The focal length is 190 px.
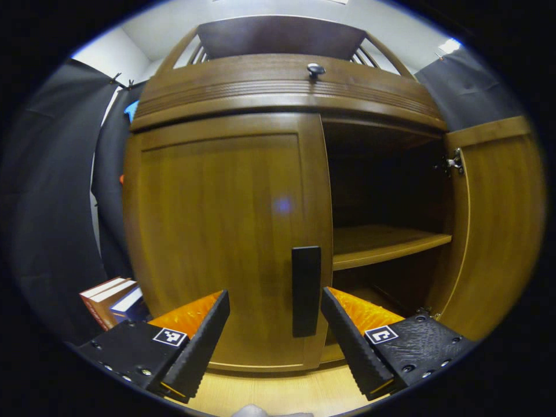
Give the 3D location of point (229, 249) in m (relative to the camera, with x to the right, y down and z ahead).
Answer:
(-0.055, 0.053, 0.198)

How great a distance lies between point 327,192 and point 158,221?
20.3cm

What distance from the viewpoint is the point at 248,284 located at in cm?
20.1

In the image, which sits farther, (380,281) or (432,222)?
(380,281)

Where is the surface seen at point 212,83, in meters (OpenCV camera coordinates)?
(-0.088, -0.194, 0.187)

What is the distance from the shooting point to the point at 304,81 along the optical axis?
7.68 inches

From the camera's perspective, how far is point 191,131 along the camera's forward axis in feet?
0.615

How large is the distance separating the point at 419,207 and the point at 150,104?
0.542 m

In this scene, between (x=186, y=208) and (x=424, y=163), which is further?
(x=424, y=163)

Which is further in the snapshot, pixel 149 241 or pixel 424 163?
pixel 424 163

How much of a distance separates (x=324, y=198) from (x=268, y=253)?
3.67 inches

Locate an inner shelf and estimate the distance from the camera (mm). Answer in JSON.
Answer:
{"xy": [384, 243], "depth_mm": 253}

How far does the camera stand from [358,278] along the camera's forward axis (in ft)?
1.831

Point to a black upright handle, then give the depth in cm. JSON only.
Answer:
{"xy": [306, 289], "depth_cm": 17.4}

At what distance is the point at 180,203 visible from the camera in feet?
0.628

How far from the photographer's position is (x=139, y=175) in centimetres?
18.4

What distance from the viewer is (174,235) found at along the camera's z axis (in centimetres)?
19.2

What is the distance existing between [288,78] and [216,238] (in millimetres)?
254

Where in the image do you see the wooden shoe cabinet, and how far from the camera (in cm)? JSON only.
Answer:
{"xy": [280, 93], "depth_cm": 19.2}

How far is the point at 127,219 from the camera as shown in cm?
18.4
